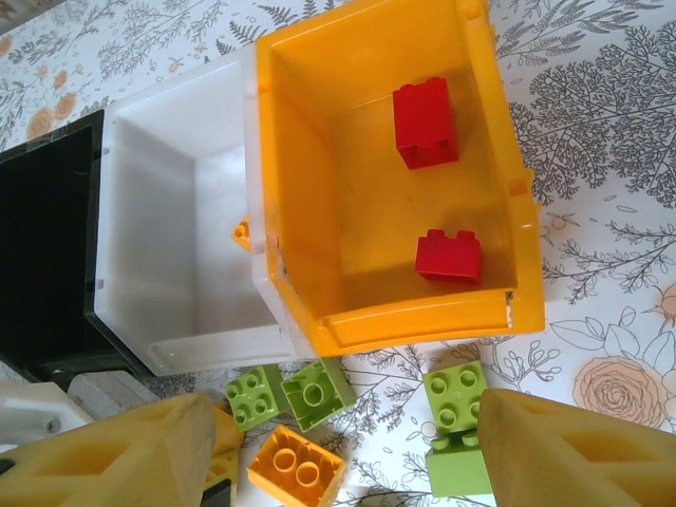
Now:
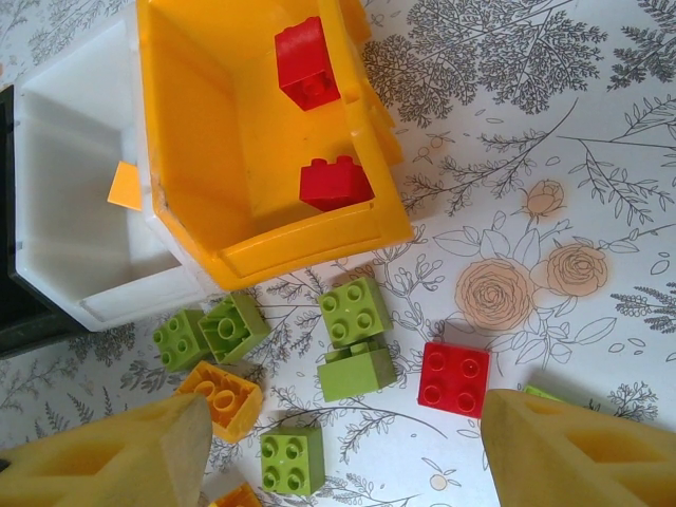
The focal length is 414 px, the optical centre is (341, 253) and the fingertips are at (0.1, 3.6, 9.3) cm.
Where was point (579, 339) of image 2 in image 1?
out of view
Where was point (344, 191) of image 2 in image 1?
[470, 271]
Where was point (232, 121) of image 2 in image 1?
[329, 171]
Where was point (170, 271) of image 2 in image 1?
[262, 329]
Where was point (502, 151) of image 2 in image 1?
[634, 243]
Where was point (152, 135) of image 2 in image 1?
[271, 193]
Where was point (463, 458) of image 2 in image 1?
out of view
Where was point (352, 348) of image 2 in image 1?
[465, 440]
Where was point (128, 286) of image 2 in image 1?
[209, 337]
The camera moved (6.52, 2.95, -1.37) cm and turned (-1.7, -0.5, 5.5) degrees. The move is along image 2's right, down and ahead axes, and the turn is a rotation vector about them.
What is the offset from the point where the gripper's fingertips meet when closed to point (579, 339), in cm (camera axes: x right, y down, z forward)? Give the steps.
Match in image 1: out of view, so can't triangulate
Estimated depth ≈ 19.8 cm
Right of the camera = (x - centre x) · depth / focal length = (579 - 341) · 19.8 / 414 = 11.4 cm
Down from the camera = (y - centre y) · depth / focal length = (339 - 253) · 19.8 / 414 = 4.1 cm
Offset = (right, down, depth) - fingertips = (11.4, 4.1, 19.8) - (0.1, 3.6, 9.3) = (11.3, 0.5, 10.5) cm
If I closed now, would that point be between the fingertips? no
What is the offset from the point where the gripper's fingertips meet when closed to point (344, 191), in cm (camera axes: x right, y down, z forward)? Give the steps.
Match in image 1: (470, 271)
Lens distortion: small
With the camera's turn undone = (470, 271) rotated by (1.7, 0.5, -5.5) degrees = (474, 246)
Parallax in x = 474 - 344 = 130 px
Pixels from centre = 474 - 341 = 133 px
Depth = (focal length · move right - pixels from centre · move ahead) / parallax = (414 · 6.52 - 133 · (-1.37)) / 130 = (2699.28 - (-182.21)) / 130 = 2881.49 / 130 = 22.2 cm
Right of the camera = (x - centre x) · depth / focal length = (344 - 341) · 22.2 / 414 = 0.2 cm
Down from the camera = (y - centre y) · depth / focal length = (191 - 253) · 22.2 / 414 = -3.3 cm
Offset = (right, down, depth) - fingertips = (0.2, -3.3, 22.2) - (0.1, 3.6, 9.3) = (0.1, -6.9, 12.9) cm
If I closed now, would that point be between the fingertips? no
